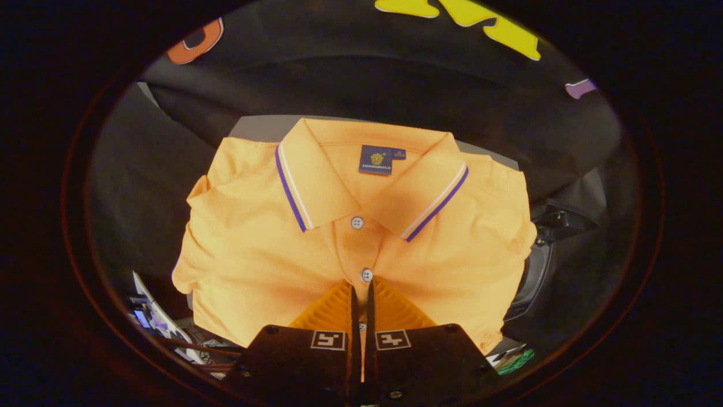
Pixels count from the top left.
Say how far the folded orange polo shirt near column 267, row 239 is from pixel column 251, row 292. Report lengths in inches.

2 inches

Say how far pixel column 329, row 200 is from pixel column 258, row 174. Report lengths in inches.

3 inches

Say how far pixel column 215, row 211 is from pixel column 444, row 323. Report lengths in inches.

9 inches

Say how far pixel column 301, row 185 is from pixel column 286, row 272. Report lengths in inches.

3 inches

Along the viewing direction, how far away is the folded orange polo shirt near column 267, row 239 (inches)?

5 inches

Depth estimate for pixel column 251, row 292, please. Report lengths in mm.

111 millimetres

